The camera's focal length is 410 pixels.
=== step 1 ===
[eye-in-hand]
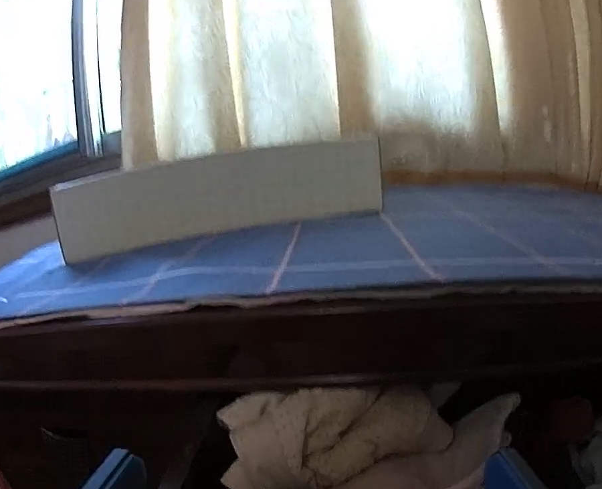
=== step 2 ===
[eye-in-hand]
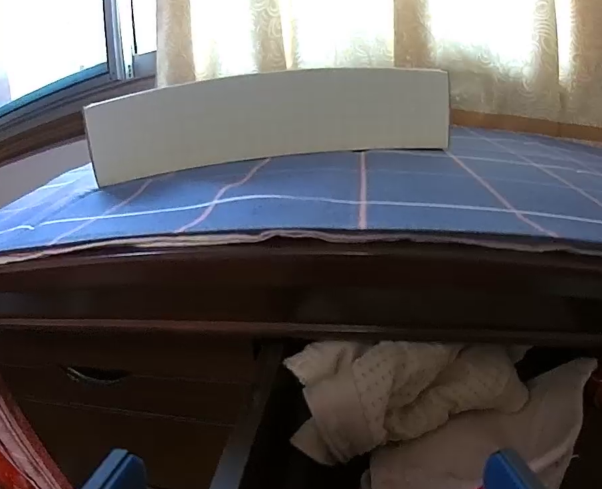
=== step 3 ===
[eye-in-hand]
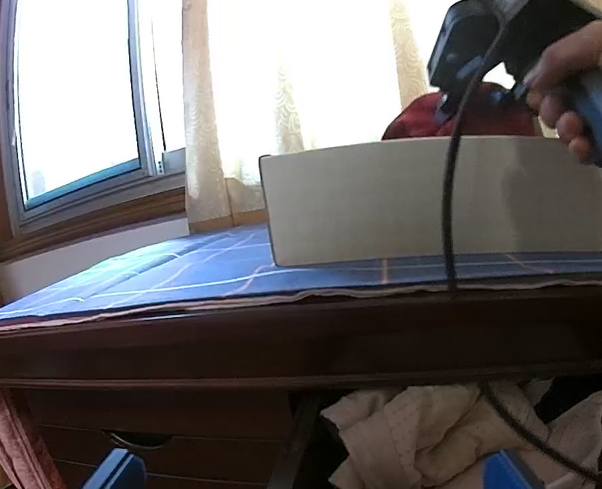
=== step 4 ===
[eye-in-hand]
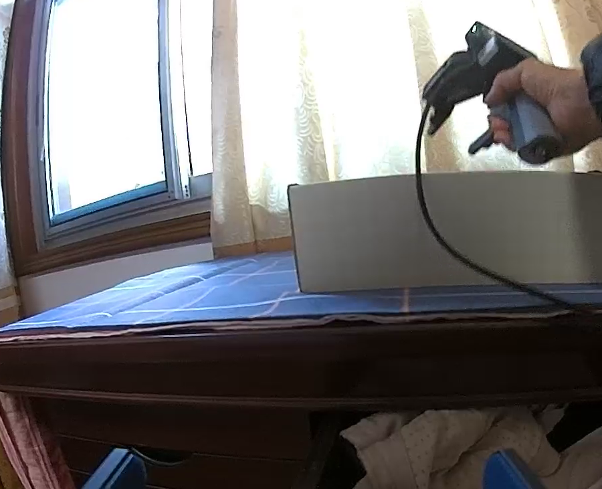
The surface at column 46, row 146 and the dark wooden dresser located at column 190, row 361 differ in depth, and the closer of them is the dark wooden dresser located at column 190, row 361.
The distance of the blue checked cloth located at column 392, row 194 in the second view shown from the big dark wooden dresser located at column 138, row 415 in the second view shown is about 27.3 centimeters.
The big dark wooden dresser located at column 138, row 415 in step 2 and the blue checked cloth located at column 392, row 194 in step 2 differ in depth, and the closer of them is the blue checked cloth.
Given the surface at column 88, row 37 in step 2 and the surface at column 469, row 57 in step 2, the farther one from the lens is the surface at column 88, row 37 in step 2.
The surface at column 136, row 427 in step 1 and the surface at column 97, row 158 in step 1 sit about 79.9 centimeters from each other.
